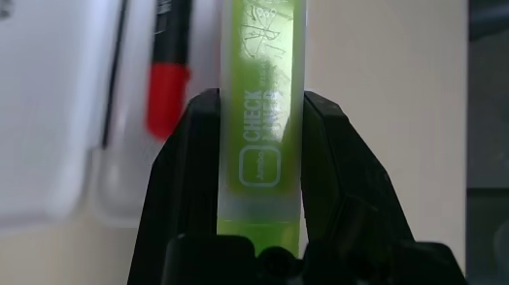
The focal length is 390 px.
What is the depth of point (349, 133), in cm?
9.3
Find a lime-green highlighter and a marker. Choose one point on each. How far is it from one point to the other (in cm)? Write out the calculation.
Lime-green highlighter: at (258, 205), depth ≈ 10.3 cm
Marker: at (170, 74), depth ≈ 17.0 cm
Gap across the image ≈ 5.1 cm
Depth gap = 17.0 - 10.3 = 6.7 cm
Straight-line distance = sqrt(gap across the image^2 + depth gap^2) = sqrt(5.1^2 + 6.7^2) = 8.4 cm
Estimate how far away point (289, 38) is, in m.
0.108
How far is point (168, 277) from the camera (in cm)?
5.7
